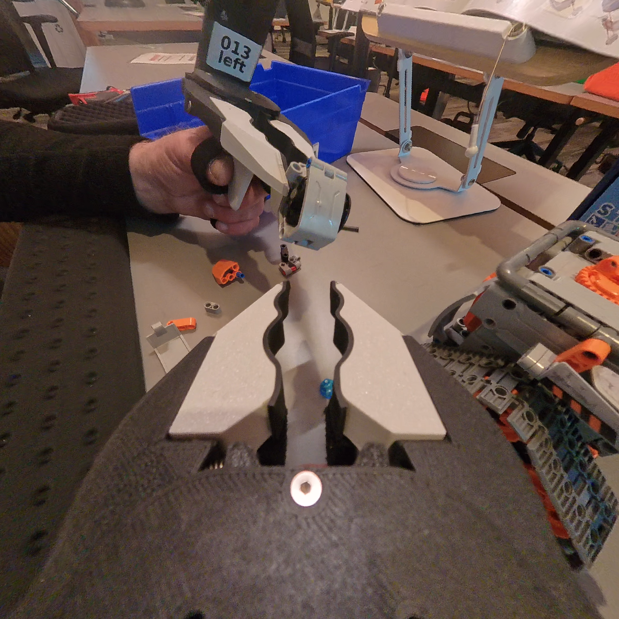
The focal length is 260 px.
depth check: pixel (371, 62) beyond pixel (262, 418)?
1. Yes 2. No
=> 1
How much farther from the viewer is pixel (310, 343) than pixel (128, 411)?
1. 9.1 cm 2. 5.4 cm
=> 2
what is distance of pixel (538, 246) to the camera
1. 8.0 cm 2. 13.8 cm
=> 2
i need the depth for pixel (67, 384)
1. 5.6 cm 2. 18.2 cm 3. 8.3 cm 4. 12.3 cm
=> 2
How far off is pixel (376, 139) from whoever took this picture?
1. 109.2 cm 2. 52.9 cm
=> 2
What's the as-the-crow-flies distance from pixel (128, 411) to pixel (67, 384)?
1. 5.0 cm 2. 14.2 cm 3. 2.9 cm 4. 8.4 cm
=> 1
